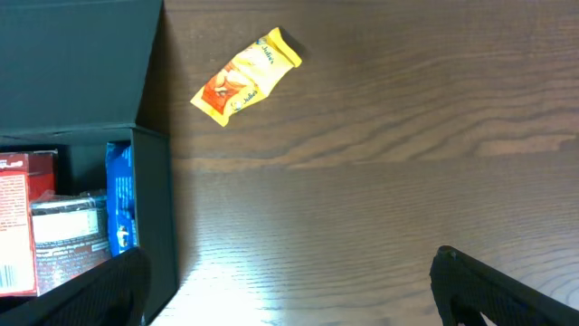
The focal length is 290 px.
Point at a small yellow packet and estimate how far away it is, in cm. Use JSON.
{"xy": [242, 84], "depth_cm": 32.1}
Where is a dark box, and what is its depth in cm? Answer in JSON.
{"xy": [77, 43], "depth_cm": 31.4}
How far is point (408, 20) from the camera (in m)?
0.35
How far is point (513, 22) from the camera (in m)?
0.35
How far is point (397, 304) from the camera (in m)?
0.34
